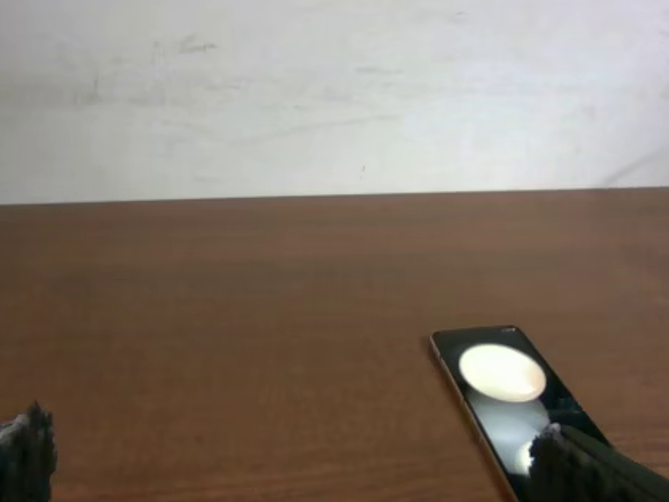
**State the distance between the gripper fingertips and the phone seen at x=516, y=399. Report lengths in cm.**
27.2 centimetres

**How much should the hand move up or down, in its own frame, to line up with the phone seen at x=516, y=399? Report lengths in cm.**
down: 14.6 centimetres

